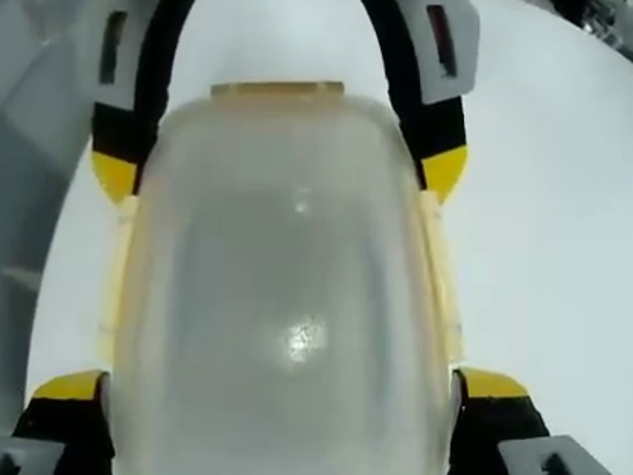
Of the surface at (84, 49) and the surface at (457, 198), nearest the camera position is the surface at (84, 49).
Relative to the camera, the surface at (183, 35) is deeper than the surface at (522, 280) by 8.6 centimeters.
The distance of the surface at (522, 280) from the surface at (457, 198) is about 7.3 centimeters.
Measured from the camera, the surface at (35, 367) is 13.3 centimeters away.
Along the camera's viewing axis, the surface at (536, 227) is 20.1 centimeters out.
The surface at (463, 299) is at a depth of 17.5 centimeters.
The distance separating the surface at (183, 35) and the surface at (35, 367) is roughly 33.0 centimeters.
